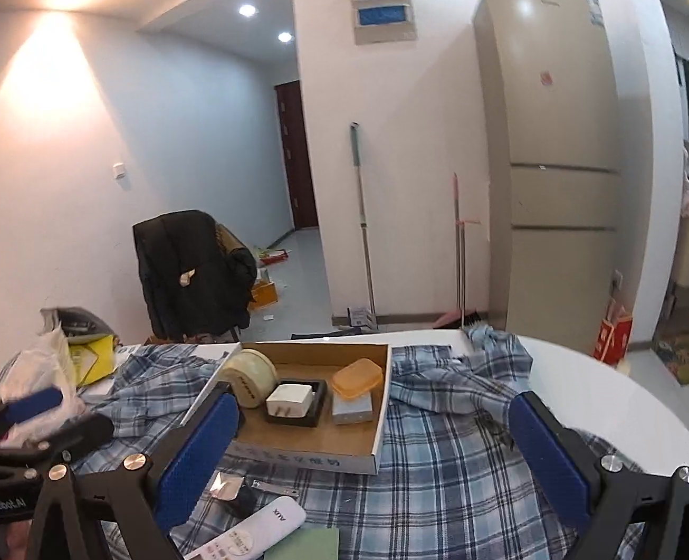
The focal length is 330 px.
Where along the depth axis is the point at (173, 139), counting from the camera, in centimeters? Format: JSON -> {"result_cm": 218.3}
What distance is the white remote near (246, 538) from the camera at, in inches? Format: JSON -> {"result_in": 8.4}
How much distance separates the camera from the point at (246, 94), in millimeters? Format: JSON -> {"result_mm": 3273}
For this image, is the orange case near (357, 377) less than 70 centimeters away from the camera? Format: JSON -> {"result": true}
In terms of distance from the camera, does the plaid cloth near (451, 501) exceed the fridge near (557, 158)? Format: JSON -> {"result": false}
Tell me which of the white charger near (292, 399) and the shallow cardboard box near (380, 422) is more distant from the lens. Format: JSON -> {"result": "white charger"}
